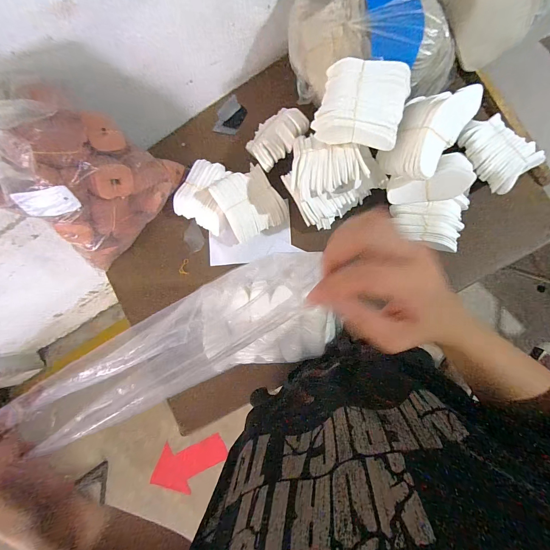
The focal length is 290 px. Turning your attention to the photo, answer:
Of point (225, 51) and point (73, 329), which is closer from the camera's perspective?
point (225, 51)

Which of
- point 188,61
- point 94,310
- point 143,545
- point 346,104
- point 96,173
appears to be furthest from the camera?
point 94,310

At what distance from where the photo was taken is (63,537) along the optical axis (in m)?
0.273

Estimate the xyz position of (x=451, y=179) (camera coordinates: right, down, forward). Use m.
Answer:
(0.306, -0.162, 0.494)

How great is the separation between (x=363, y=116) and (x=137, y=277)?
28.68 inches

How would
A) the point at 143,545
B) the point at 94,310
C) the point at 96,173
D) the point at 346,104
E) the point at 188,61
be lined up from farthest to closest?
the point at 94,310
the point at 188,61
the point at 96,173
the point at 346,104
the point at 143,545

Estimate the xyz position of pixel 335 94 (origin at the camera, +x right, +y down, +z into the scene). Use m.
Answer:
(0.108, -0.309, 0.521)

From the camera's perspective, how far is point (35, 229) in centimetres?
90.6

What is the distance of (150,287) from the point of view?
925mm

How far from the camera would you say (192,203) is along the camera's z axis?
72.2 cm

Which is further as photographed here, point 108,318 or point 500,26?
point 108,318

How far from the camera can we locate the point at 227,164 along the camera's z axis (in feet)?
2.777

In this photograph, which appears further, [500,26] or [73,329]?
[73,329]

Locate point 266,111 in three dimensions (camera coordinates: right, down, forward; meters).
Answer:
(-0.019, -0.429, 0.809)

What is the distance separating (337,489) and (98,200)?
64.3 centimetres

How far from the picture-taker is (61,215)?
0.592 m

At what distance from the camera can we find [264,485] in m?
0.253

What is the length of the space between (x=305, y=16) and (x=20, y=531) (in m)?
0.836

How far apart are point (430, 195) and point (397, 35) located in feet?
0.917

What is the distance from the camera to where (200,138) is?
0.801 m

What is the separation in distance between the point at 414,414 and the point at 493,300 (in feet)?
4.262

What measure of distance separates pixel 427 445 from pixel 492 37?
0.727m

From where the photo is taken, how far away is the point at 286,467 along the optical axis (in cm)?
26.7
